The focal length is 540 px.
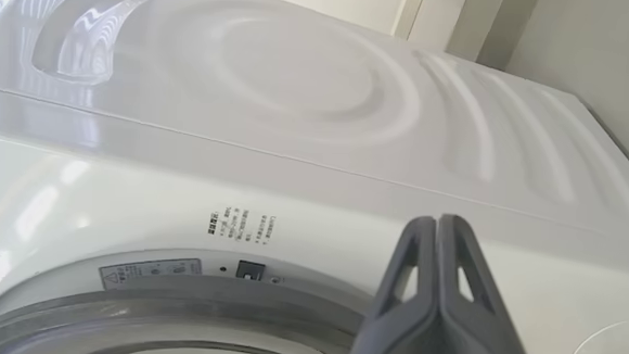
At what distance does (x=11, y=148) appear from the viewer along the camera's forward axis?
0.371m

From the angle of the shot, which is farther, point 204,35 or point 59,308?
point 204,35

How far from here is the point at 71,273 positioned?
42.7 centimetres

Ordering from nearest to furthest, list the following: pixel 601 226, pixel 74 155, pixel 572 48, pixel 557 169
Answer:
pixel 74 155
pixel 601 226
pixel 557 169
pixel 572 48

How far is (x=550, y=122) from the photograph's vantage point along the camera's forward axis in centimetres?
59.5

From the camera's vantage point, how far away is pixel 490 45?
93.4 cm

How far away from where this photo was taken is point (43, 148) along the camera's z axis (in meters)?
0.371

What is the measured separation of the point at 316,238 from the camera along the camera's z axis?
392mm

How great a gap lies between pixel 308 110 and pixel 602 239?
11.18 inches

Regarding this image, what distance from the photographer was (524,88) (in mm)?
663

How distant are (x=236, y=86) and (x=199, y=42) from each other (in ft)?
0.252

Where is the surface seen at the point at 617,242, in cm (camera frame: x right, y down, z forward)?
(26.5, 6.0, 42.7)

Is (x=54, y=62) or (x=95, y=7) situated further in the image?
(x=95, y=7)

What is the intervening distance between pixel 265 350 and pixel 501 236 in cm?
19.7

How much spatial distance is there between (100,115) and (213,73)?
0.373ft

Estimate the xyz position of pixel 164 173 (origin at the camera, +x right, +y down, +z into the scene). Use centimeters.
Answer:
(-9.7, -0.3, 37.9)

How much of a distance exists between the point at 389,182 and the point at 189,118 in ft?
0.531

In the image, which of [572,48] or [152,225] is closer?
[152,225]

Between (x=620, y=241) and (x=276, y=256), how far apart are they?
0.298 metres

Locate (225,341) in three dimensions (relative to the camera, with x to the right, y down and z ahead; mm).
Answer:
(-60, 116, 401)

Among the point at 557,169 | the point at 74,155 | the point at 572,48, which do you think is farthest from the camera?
the point at 572,48

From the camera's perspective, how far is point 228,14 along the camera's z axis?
1.956 feet

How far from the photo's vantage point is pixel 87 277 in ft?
1.389
